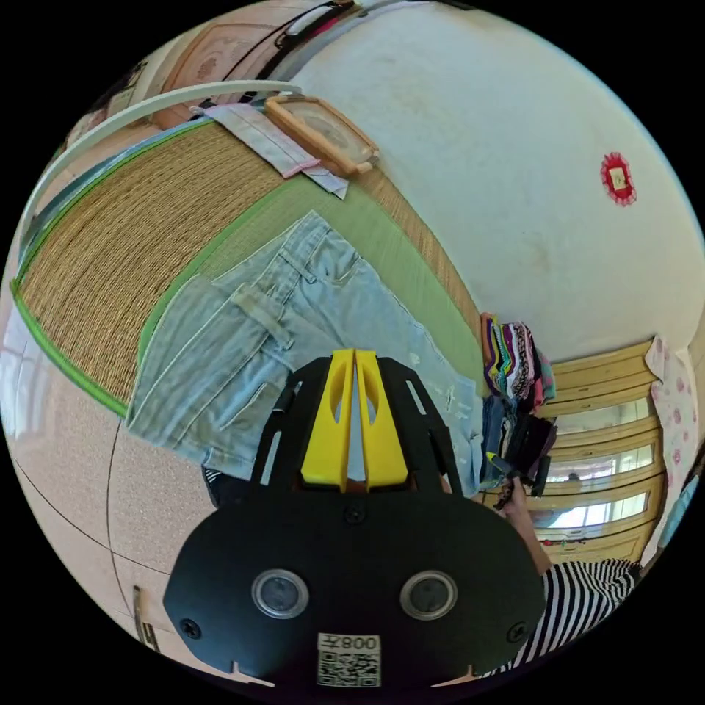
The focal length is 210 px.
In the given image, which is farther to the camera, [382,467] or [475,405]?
[475,405]

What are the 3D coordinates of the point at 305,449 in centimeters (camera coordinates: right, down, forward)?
(-1.8, 3.2, 6.9)

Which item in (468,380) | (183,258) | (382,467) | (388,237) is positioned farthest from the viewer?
(468,380)

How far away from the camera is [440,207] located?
736 millimetres

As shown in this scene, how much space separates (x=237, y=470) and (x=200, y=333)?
0.175 meters

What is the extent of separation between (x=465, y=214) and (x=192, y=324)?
3.499 ft

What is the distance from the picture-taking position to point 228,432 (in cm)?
21.2

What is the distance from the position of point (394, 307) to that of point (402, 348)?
0.348 feet

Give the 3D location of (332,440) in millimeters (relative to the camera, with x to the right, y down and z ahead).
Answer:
(-9, 30, 73)

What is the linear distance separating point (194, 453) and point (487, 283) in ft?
4.507

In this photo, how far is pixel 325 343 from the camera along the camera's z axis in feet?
1.071

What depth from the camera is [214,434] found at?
201 mm

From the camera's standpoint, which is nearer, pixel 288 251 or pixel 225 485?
pixel 288 251

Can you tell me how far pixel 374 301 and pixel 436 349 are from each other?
1.004 feet

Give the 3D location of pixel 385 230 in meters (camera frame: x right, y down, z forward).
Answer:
(0.094, -0.400, 0.569)

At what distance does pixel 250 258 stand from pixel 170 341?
163 millimetres

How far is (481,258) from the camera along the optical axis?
89.0 cm

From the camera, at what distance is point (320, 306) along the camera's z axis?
0.333 metres

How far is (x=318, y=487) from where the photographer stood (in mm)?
61

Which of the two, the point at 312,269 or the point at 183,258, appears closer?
the point at 183,258

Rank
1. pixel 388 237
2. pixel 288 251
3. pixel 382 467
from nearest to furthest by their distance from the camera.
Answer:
pixel 382 467, pixel 288 251, pixel 388 237

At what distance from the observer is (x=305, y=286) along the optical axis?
1.034 ft

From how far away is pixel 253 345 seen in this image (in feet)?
0.810
